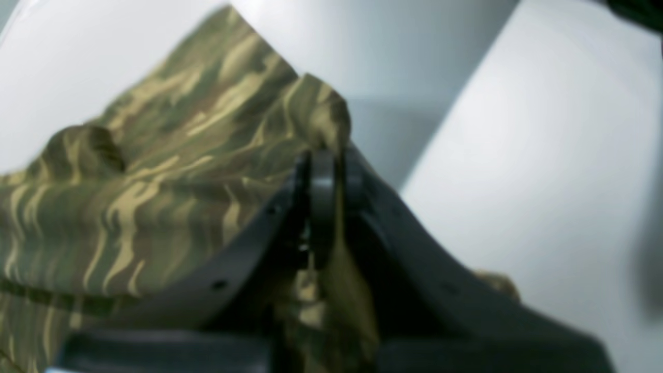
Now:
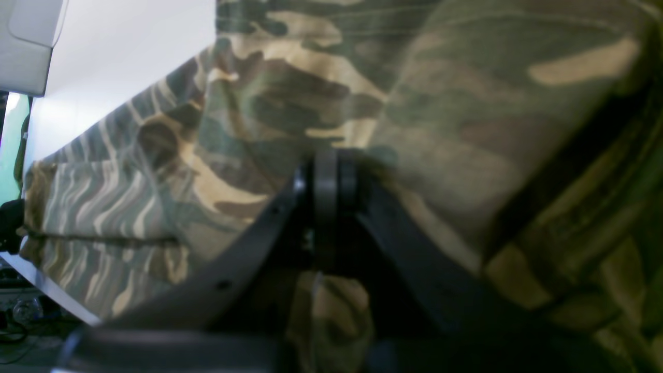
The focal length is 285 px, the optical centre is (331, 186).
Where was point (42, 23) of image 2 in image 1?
out of view
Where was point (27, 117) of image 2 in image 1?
out of view
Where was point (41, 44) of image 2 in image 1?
out of view
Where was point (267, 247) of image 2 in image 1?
on the gripper
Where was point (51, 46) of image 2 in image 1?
out of view
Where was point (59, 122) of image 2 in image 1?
out of view
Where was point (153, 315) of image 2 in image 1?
on the gripper
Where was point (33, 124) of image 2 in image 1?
out of view
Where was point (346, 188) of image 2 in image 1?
on the gripper
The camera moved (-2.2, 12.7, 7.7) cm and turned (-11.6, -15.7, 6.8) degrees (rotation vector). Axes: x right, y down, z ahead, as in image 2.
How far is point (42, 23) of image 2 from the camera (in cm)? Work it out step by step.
Same point in image 1: out of view, so can't triangulate
Depth ≈ 57.1 cm
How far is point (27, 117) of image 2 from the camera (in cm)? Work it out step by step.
Same point in image 1: out of view, so can't triangulate
Depth ≈ 61.0 cm
